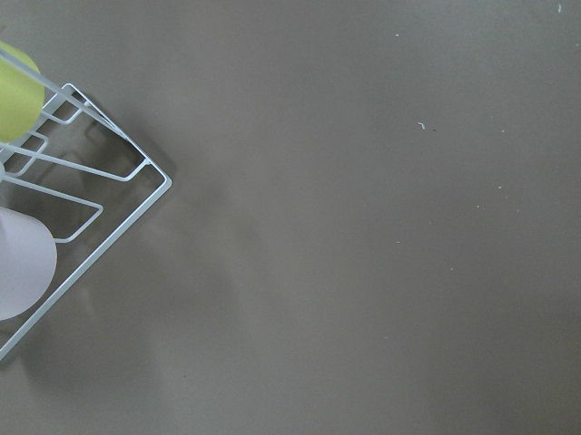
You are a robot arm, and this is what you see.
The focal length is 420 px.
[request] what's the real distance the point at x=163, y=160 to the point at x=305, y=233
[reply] Around 0.14 meters, point to point.
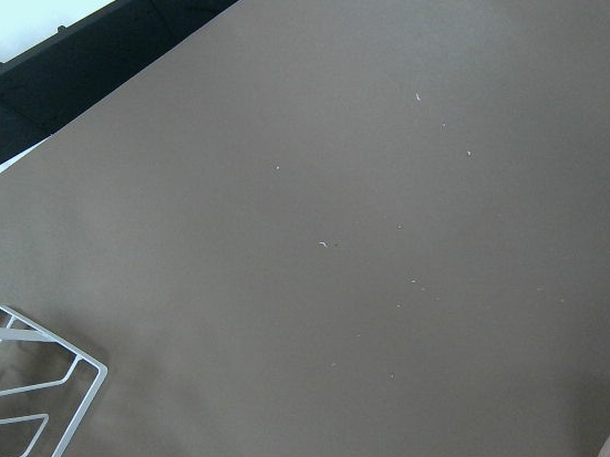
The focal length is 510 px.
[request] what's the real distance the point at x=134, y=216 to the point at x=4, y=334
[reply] Around 0.15 meters, point to point.
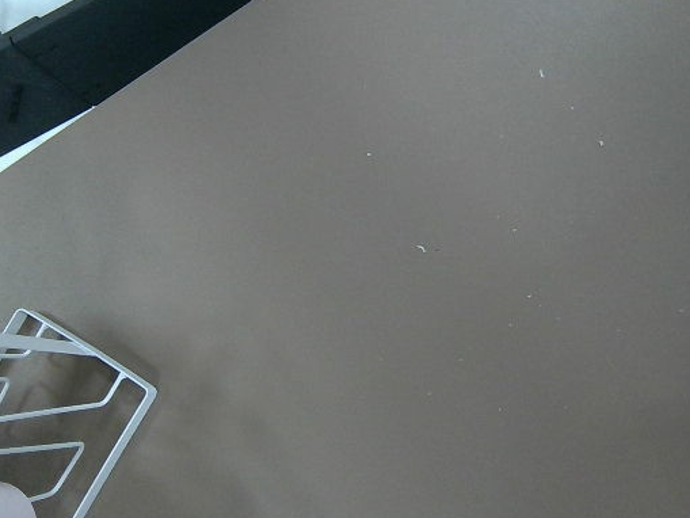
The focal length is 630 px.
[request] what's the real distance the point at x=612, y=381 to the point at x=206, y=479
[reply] Around 0.29 meters, point to point.
